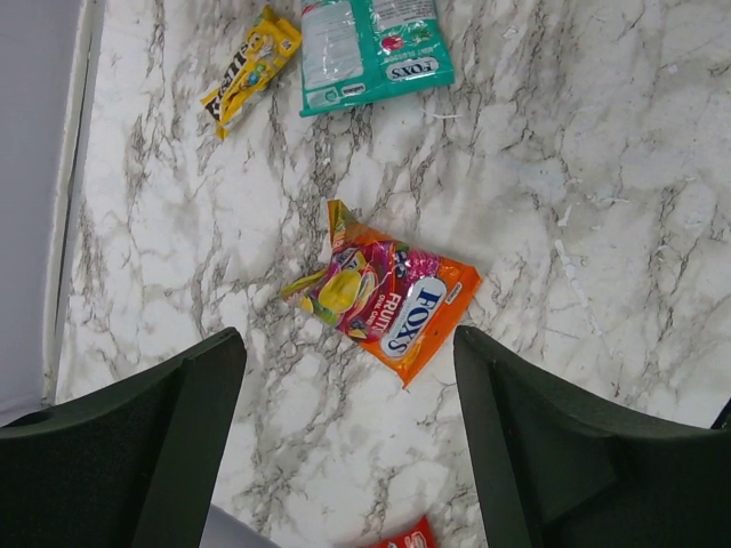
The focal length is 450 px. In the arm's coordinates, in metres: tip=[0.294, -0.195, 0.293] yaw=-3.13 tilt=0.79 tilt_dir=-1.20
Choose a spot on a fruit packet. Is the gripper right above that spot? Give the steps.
Fruit packet: pixel (394, 296)
Going straight down, the gripper lands at: (463, 256)
Offset right in the image: about -0.053 m
Offset up in the image: about -0.032 m
Image right, in the arm's axes = (cos(yaw), sin(yaw)) = (cos(-3.13), sin(-3.13)) = (-1.000, -0.012)
Image up, in the arm's axes = (-sin(yaw), cos(yaw)) = (0.012, -1.000)
Move = offset right * image right + offset up * image up = -0.053 * (-1.000, -0.012) + (-0.032) * (0.012, -1.000) = (0.053, 0.033) m
Goal = tip + move = (0.294, -0.195) + (0.053, 0.033) = (0.347, -0.162) m
Distance to move = sqrt(0.053^2 + 0.033^2) = 0.062 m
Lined up (within 0.02 m)? 0.062 >= 0.02, so no
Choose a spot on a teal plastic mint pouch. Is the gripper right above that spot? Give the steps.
Teal plastic mint pouch: pixel (369, 50)
Going straight down, the gripper lands at: (463, 256)
Offset right in the image: about -0.075 m
Offset up in the image: about 0.174 m
Image right, in the arm's axes = (cos(yaw), sin(yaw)) = (cos(-3.13), sin(-3.13)) = (-1.000, -0.012)
Image up, in the arm's axes = (-sin(yaw), cos(yaw)) = (0.012, -1.000)
Move = offset right * image right + offset up * image up = -0.075 * (-1.000, -0.012) + 0.174 * (0.012, -1.000) = (0.077, -0.173) m
Goal = tip + move = (0.294, -0.195) + (0.077, -0.173) = (0.371, -0.368) m
Distance to move = sqrt(0.077^2 + (-0.173)^2) = 0.189 m
Lined up (within 0.02 m)? 0.189 >= 0.02, so no
